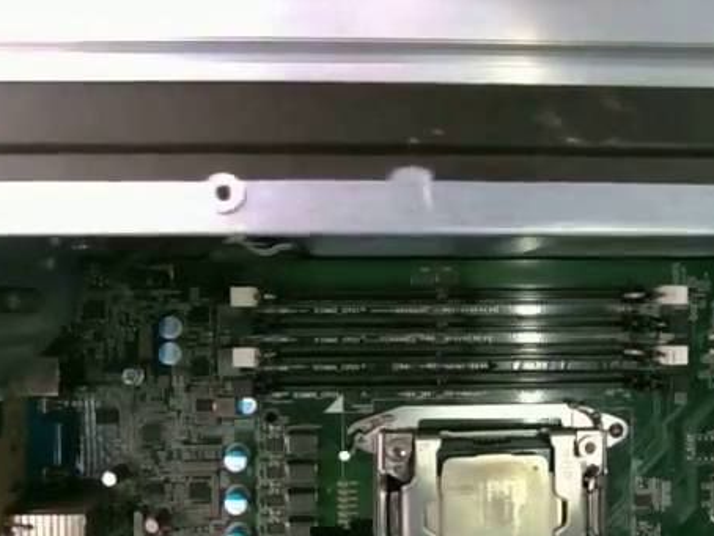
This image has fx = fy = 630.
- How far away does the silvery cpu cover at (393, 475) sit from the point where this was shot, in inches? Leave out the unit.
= 8.7
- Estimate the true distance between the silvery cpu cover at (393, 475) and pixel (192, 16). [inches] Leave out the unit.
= 7.6
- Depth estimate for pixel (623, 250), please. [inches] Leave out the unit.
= 9.1
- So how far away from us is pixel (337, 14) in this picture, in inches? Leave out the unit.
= 10.0
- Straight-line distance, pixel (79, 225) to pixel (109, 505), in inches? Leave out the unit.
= 6.7
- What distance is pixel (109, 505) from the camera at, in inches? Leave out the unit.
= 8.2
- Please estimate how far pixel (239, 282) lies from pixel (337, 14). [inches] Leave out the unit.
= 4.6
